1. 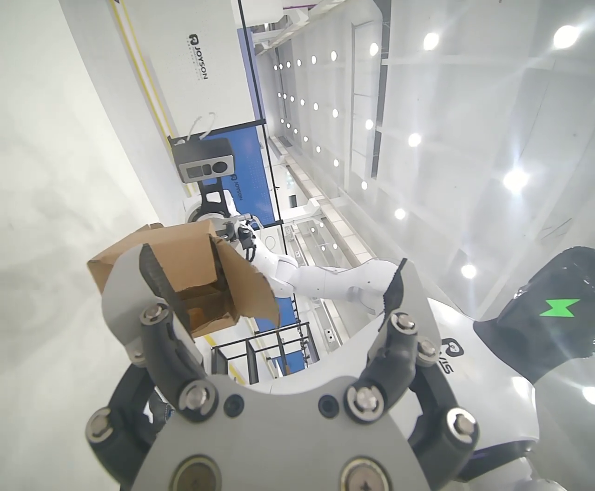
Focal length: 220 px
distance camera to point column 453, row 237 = 4.0 meters
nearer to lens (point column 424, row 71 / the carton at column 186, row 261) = The carton at column 186, row 261
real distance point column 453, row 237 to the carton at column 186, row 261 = 5.0 meters
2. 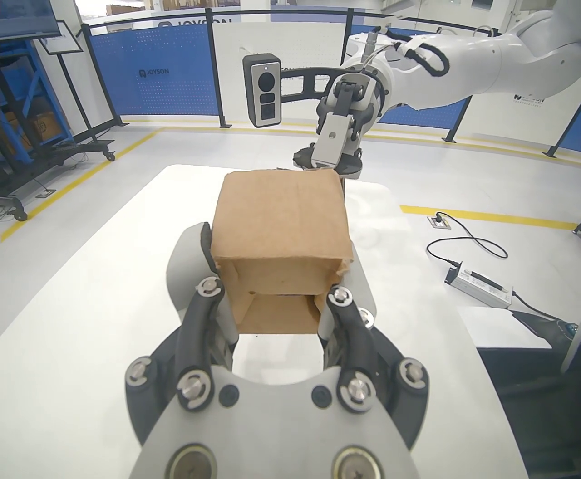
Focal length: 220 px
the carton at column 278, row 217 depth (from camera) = 0.1 meters
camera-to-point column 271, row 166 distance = 2.0 meters
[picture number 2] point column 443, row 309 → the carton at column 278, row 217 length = 0.3 meters
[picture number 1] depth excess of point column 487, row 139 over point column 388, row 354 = 3.0 meters
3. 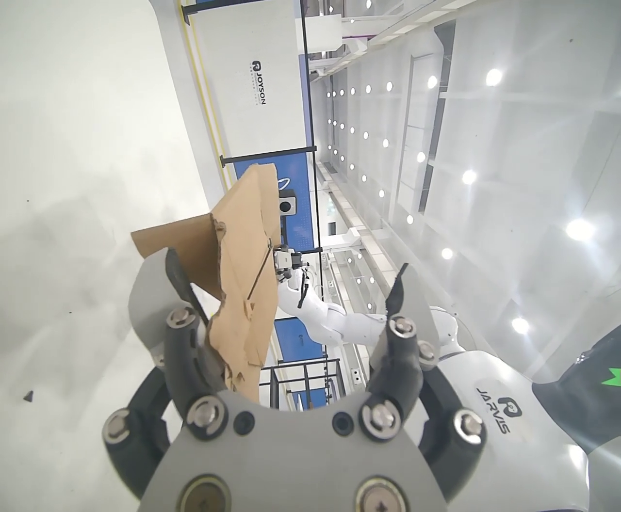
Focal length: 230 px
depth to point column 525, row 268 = 3.4 meters
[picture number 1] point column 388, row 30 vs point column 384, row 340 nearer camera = Point column 384, row 340
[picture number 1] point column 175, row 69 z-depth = 2.2 meters
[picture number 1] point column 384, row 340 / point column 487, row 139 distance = 4.5 meters
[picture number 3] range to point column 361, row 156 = 7.0 meters
